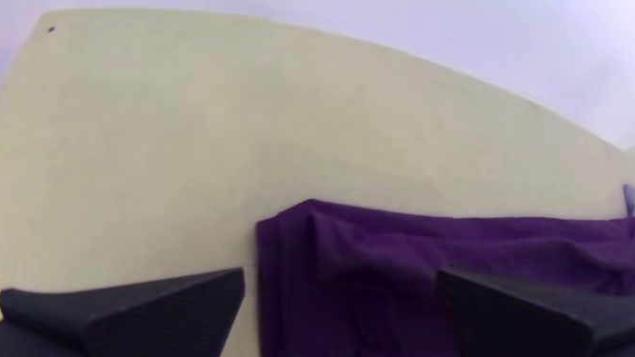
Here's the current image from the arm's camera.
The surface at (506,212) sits 27.7 centimetres from the camera.
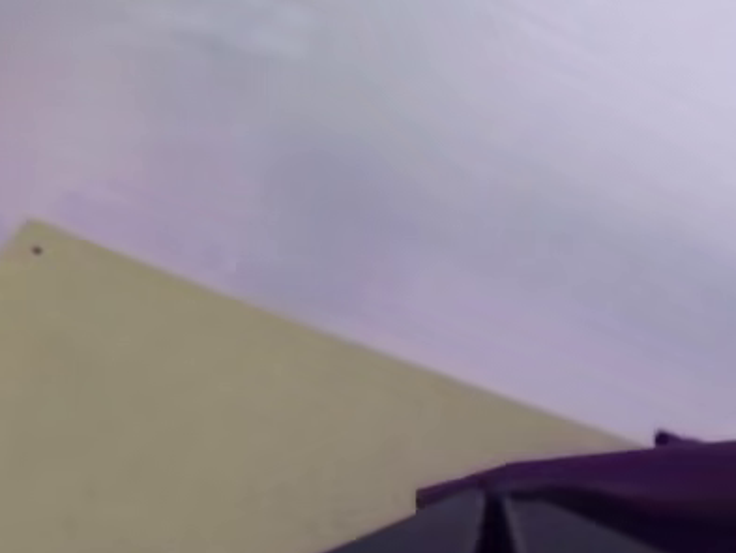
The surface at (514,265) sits 54.0 centimetres from the camera.
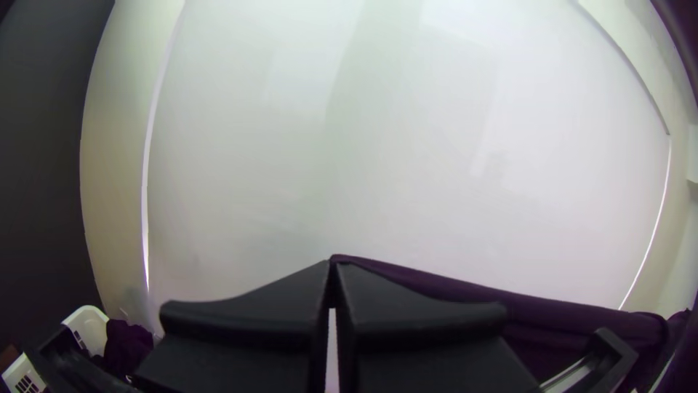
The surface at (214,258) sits 60.0 centimetres from the camera.
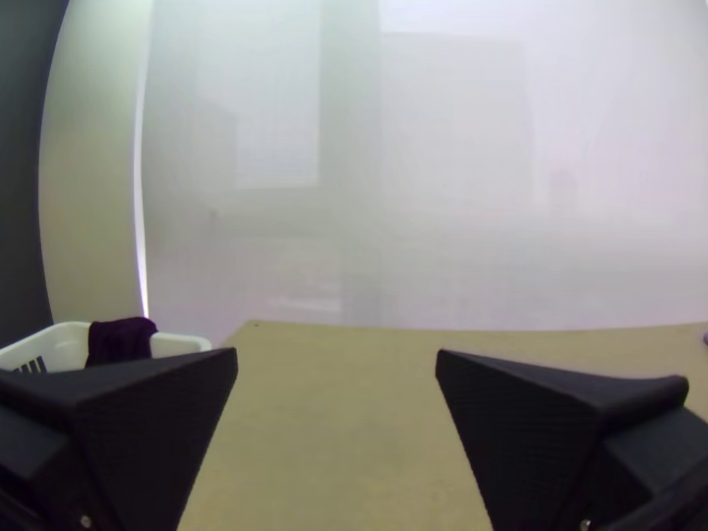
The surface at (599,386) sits 5.2 centimetres from the camera.
